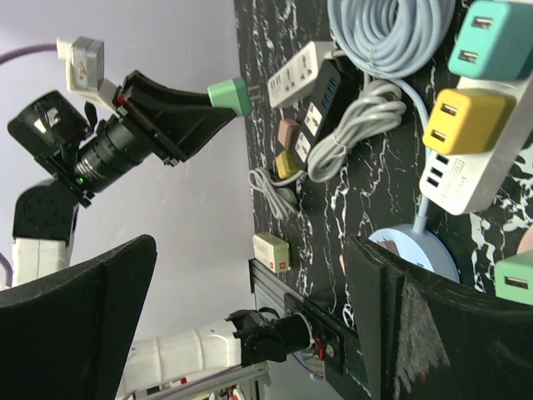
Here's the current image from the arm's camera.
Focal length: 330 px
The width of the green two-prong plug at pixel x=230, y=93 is 44 mm.
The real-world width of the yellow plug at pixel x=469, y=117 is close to 48 mm.
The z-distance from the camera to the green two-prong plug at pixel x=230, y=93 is 380 mm.
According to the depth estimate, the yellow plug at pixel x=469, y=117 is 201 mm from the camera.
